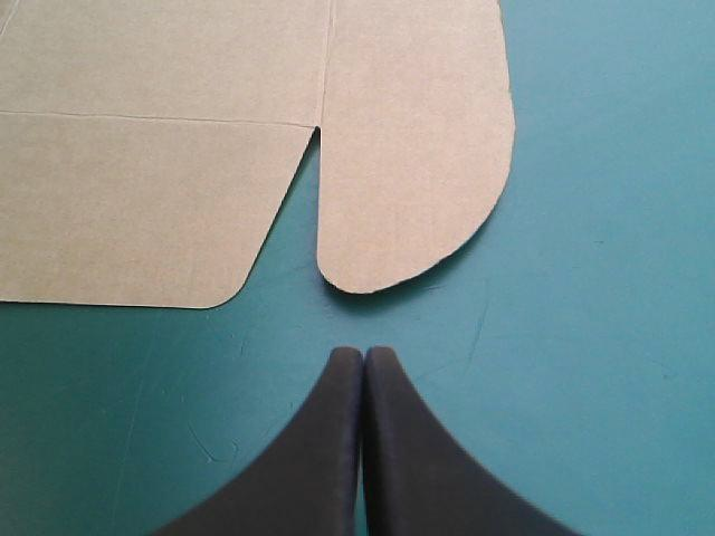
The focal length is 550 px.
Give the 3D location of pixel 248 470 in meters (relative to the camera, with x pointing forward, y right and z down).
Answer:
(0.073, -0.014, 0.030)

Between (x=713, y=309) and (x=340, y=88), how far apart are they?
190mm

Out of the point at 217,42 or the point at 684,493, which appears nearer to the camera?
the point at 684,493

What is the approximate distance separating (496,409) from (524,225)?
0.082m

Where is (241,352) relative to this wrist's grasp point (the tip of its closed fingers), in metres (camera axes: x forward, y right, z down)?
(0.093, -0.046, 0.011)

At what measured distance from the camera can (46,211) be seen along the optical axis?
0.241 metres

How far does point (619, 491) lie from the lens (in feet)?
0.666

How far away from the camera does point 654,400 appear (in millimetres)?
215

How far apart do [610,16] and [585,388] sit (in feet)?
0.657

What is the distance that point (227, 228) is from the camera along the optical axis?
0.777 ft

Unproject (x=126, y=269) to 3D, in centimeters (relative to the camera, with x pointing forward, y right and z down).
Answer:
(22.9, -9.5, 1.1)

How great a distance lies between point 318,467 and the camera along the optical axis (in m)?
0.074

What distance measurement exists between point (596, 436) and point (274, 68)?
0.707 ft

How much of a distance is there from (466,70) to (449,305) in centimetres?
12.1

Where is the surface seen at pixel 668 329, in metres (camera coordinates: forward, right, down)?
(0.226, 0.126, 0.036)

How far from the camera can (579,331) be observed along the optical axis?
0.226 metres

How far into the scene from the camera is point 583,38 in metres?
0.292

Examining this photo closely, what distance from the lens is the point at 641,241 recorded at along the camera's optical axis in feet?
0.800

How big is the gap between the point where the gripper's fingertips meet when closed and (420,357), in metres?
0.099

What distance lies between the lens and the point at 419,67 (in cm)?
27.4

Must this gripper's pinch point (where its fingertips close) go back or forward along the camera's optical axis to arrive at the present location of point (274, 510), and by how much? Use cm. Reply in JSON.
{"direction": "back", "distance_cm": 5.9}

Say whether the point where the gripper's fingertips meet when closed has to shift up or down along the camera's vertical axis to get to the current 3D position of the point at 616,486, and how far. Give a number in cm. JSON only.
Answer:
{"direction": "down", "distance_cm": 5.7}

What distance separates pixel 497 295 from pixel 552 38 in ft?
0.489
